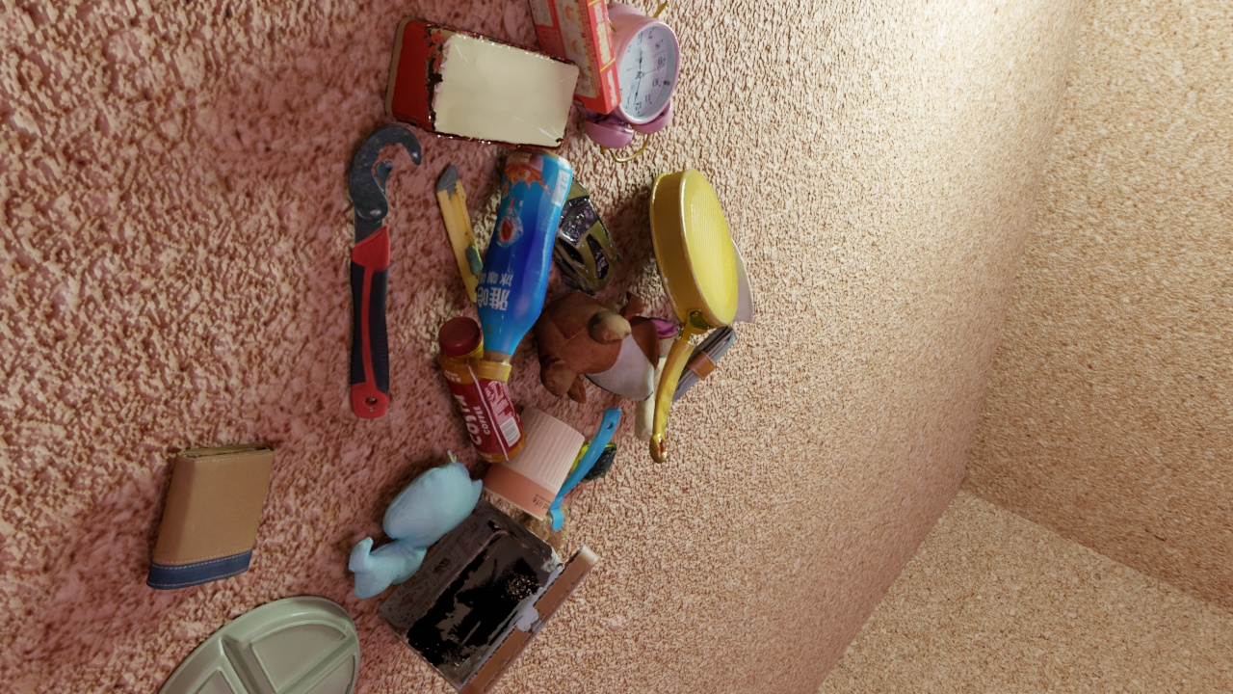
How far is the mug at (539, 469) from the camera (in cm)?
101.6
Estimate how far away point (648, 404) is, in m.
1.112
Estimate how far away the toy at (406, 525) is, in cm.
91.1
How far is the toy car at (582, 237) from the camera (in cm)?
94.9
